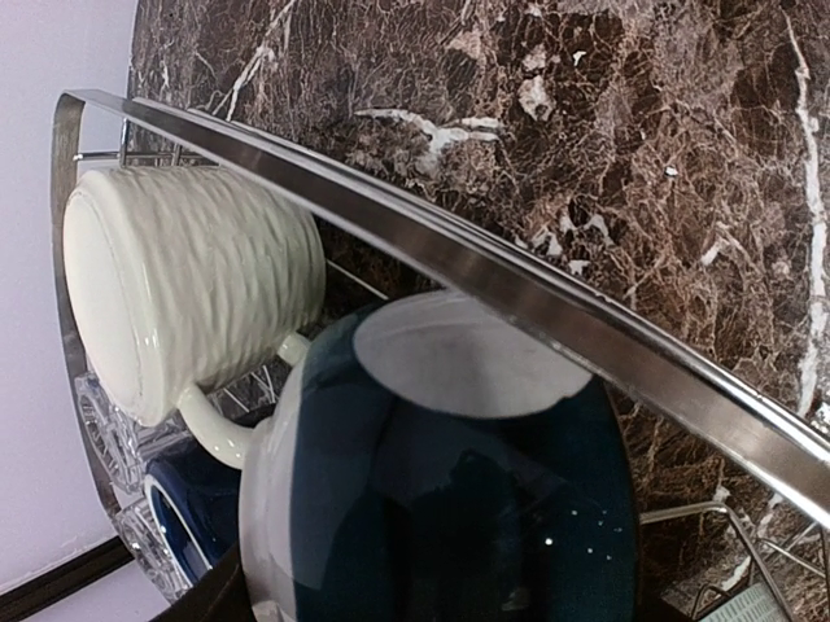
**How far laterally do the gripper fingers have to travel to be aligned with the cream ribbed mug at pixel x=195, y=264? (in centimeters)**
6.6 cm left

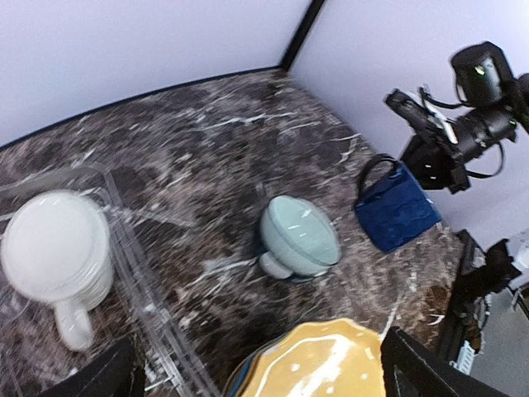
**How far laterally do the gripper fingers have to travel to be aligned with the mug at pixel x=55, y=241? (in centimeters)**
17.0 cm left

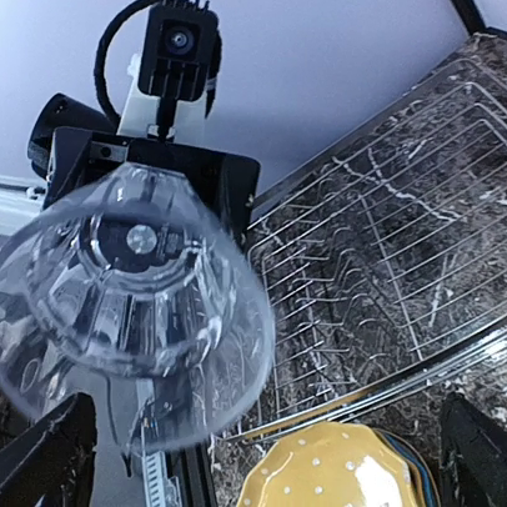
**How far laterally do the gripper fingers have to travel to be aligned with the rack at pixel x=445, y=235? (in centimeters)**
20.6 cm right

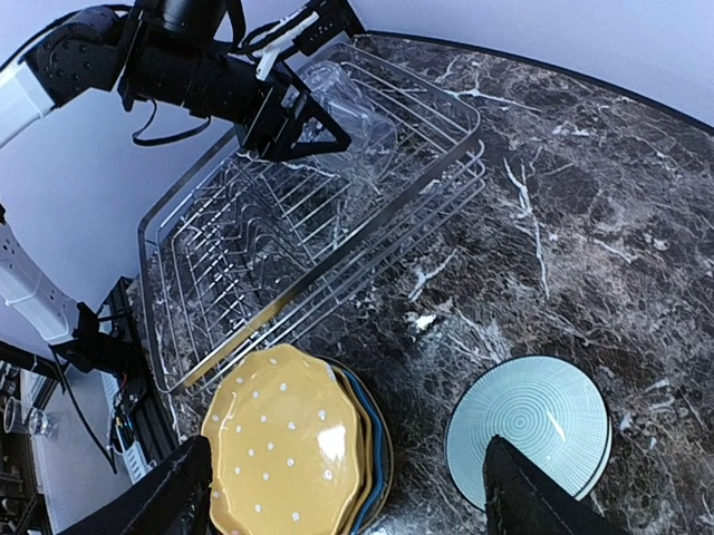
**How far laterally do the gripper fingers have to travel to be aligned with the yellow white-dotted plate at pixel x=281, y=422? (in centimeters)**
5.8 cm left

